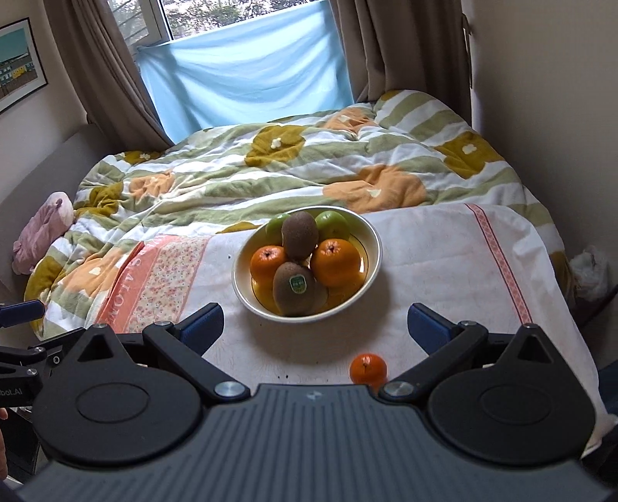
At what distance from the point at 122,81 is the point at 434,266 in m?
1.73

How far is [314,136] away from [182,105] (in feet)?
3.42

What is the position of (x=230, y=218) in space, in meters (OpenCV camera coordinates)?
(-0.256, -0.062, 0.868)

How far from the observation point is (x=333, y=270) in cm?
33.4

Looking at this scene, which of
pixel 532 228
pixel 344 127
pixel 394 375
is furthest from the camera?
pixel 344 127

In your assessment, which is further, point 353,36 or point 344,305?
point 353,36

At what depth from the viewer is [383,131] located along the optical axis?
0.98 metres

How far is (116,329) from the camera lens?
38.3 cm

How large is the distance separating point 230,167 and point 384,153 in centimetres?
57.6

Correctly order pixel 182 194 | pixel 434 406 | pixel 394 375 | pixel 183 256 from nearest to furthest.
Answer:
pixel 434 406 < pixel 394 375 < pixel 183 256 < pixel 182 194

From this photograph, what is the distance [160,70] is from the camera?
4.326ft

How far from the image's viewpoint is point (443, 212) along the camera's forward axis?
1.396 ft

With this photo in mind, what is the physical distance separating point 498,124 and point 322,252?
3.781 feet

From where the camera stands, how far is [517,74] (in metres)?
0.73

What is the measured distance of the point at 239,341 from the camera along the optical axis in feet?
1.11

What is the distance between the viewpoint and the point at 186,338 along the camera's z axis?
94 mm

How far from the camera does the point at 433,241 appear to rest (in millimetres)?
388

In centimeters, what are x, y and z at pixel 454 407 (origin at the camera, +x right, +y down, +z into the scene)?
(2.9, 3.5, 4.7)

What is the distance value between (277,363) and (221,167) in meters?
0.94

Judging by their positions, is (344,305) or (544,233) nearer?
(344,305)

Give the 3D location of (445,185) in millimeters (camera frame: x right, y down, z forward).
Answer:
(370, -147, 736)

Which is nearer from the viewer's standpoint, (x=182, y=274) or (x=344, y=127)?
(x=182, y=274)

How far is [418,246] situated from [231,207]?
26.25 inches
